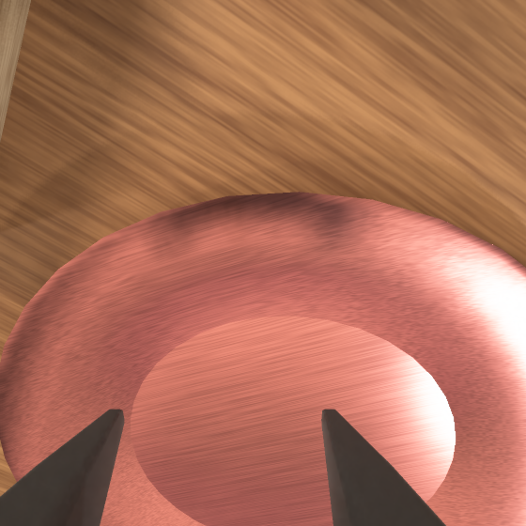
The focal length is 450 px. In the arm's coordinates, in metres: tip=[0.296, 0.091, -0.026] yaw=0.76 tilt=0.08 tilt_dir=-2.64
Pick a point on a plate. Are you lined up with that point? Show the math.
Plate: pixel (274, 349)
Going straight down, the gripper lands at: (241, 322)
Error right in the picture ≈ 0.014 m
Error up in the picture ≈ -0.014 m
Picture right, in the arm's axes = (cos(yaw), sin(yaw)) = (cos(0.76), sin(0.76)) = (0.725, 0.689)
Picture up, in the arm's axes = (-sin(yaw), cos(yaw)) = (-0.689, 0.725)
Move = error right × picture right + error up × picture up = 0.014 × (0.725, 0.689) + (-0.014) × (-0.689, 0.725) = (0.020, -0.001) m
New position = tip + move = (0.296, 0.091) + (0.020, -0.001) = (0.316, 0.090) m
Distance to move = √(0.020² + (-0.001)²) = 0.02002 m
Lined up (within 0.02 m)? 0.02002 ≥ 0.02, so no
